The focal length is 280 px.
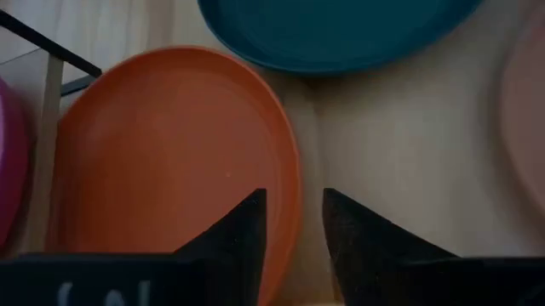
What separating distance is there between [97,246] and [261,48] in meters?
0.19

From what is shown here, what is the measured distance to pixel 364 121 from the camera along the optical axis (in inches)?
6.62

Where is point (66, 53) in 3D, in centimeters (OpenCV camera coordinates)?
(-16.6, -8.2, 21.8)

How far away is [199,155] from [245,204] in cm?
11.9

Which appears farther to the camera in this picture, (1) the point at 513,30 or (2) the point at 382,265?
(1) the point at 513,30

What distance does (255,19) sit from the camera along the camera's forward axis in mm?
203

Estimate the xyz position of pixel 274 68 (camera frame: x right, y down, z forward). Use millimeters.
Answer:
(0, -54, 169)

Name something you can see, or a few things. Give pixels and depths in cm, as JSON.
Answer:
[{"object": "orange plate", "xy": [170, 161], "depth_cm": 20.4}]

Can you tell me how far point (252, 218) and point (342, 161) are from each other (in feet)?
0.33

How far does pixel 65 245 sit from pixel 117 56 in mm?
162

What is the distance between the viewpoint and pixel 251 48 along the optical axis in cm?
18.9

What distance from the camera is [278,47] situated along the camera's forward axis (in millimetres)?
191

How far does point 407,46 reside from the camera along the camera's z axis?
152mm

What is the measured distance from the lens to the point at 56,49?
0.21m

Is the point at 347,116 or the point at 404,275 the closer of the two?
the point at 404,275

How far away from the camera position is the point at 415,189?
0.15 m

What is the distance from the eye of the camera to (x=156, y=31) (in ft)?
0.79

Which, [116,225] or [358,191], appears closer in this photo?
[358,191]
